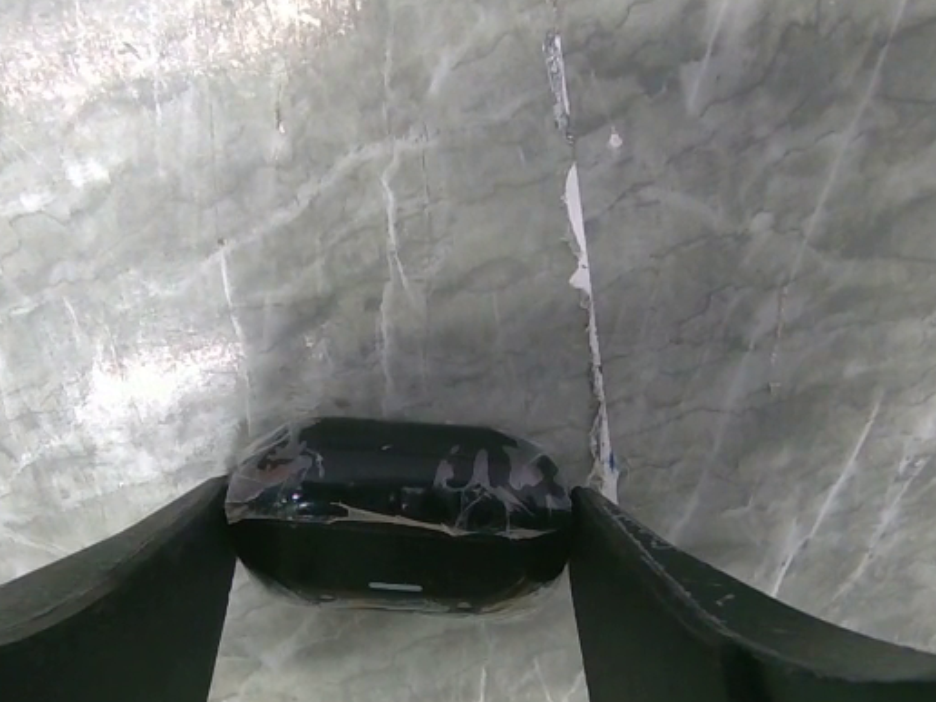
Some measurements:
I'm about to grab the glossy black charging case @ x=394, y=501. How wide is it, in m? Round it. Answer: 0.03 metres
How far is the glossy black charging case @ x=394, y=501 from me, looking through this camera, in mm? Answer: 124 millimetres
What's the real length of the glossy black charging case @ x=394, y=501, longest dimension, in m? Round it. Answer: 0.06 metres
